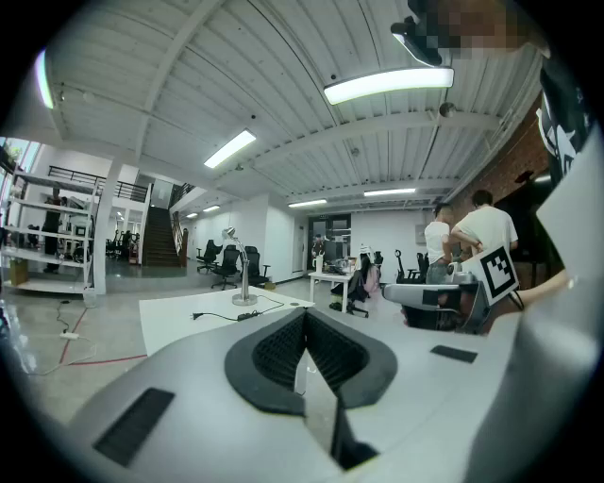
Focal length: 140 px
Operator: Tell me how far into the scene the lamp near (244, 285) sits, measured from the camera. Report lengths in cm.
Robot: That's 76.5 cm.
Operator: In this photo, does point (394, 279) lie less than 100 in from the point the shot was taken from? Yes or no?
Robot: no
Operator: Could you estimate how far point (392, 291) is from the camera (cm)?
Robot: About 18.0 cm from the camera.
